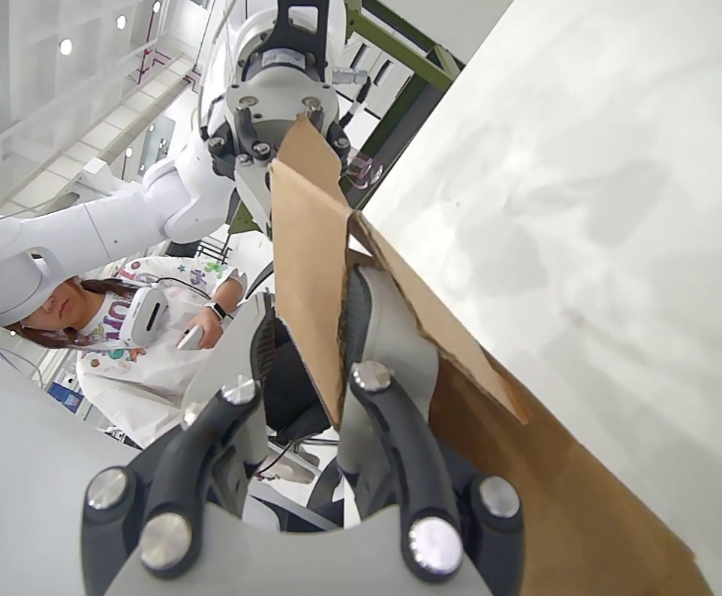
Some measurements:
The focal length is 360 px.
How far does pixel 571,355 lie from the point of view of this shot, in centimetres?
24.3
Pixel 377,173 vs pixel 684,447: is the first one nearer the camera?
No.
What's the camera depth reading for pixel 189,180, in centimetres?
41.6
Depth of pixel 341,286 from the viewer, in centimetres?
10.0
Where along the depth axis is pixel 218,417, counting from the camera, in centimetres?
7.6
